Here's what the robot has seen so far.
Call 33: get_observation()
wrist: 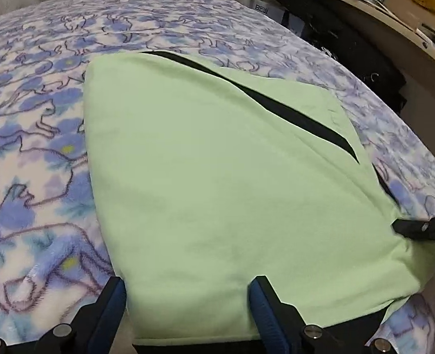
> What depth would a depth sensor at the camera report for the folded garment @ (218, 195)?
It's 14.7 cm away.
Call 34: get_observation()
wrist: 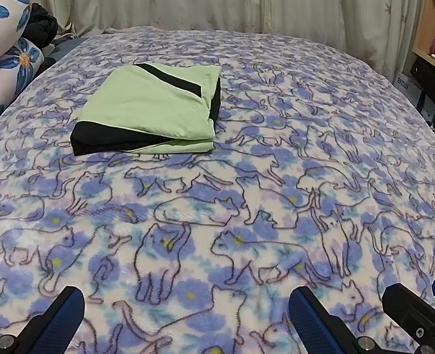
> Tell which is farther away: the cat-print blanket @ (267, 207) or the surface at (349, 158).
The surface at (349, 158) is the farther one.
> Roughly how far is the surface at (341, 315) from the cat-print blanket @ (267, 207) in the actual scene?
Approximately 18.4 cm.
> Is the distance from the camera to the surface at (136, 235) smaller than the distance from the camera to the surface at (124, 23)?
yes
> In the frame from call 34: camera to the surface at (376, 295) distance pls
26.1 cm, roughly.
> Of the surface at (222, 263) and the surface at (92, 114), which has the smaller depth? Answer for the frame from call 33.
That's the surface at (222, 263).
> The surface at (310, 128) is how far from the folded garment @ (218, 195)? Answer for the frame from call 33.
Looks like 15.0 cm.
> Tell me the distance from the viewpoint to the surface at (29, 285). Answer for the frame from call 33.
About 11.5 cm.
